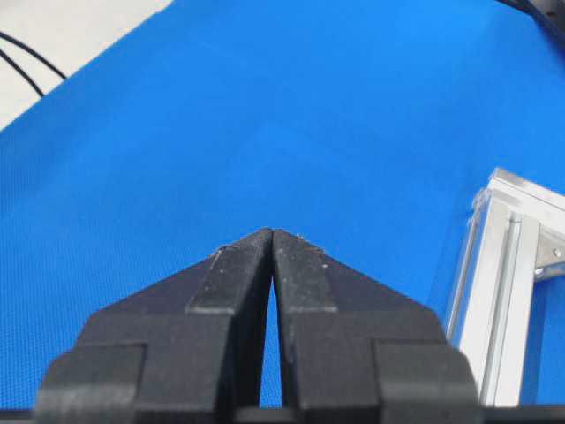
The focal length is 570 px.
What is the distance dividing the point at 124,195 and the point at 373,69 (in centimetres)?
21.3

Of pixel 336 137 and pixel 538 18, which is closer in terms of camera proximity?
pixel 336 137

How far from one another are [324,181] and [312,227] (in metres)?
0.037

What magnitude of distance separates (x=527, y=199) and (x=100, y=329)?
0.939 ft

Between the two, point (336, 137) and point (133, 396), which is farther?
point (336, 137)

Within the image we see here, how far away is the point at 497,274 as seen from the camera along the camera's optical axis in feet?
0.903

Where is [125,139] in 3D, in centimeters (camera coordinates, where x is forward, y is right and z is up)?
(31.5, -8.4, 4.4)

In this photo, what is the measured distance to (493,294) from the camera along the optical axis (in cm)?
26.3

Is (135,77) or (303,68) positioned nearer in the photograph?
(135,77)

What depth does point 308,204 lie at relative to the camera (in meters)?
0.312

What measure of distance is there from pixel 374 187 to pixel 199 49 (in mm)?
153

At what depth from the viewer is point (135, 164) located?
304mm

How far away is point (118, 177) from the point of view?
0.296 meters

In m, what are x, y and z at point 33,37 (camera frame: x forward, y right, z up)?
(0.367, -0.157, 0.117)

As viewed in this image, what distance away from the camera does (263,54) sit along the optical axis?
395mm

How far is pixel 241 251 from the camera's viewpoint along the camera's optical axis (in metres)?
0.128

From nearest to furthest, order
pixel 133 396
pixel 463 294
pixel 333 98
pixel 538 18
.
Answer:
1. pixel 133 396
2. pixel 463 294
3. pixel 333 98
4. pixel 538 18

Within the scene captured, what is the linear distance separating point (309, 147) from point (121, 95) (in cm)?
11.5

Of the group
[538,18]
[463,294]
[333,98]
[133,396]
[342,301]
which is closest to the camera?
[133,396]

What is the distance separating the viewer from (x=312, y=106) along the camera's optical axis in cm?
36.9

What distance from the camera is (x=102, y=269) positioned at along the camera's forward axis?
258 mm

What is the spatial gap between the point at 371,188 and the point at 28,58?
22.2 cm

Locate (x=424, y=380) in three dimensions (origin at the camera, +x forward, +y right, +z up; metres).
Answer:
(0.069, 0.017, -0.019)
